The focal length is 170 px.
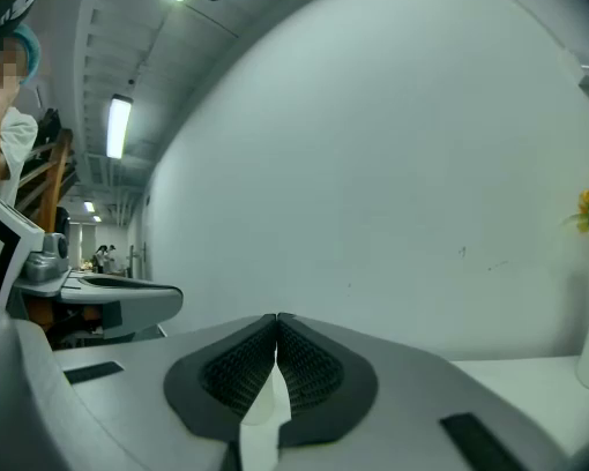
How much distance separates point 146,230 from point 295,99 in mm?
2789

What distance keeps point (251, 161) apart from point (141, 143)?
2.582m

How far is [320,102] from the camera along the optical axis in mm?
450

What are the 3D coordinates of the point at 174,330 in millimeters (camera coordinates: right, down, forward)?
(-977, 819, 1180)

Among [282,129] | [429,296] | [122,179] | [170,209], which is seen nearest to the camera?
[429,296]

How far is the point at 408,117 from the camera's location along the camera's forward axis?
315 millimetres

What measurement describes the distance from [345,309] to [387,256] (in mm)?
160

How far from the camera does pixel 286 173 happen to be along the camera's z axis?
52.3 centimetres

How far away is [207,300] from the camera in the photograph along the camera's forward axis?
817mm

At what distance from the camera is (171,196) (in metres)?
1.281

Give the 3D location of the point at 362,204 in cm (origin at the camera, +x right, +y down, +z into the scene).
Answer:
(15.7, -6.9, 38.9)

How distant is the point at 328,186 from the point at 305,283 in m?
0.267

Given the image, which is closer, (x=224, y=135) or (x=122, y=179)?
(x=224, y=135)

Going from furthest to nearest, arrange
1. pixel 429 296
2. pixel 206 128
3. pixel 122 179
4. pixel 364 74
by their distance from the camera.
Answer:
pixel 122 179 → pixel 206 128 → pixel 364 74 → pixel 429 296

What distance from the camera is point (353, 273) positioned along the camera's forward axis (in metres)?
0.398

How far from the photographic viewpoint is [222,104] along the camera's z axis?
2.710ft

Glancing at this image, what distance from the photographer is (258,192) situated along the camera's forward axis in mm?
598

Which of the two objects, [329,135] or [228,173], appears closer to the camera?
[329,135]

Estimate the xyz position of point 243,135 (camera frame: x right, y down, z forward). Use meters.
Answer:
(-0.222, -0.439, 0.674)

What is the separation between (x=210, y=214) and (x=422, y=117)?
887mm

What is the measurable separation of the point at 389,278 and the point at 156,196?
93.72 inches

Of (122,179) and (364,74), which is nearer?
(364,74)

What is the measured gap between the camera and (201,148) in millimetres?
946
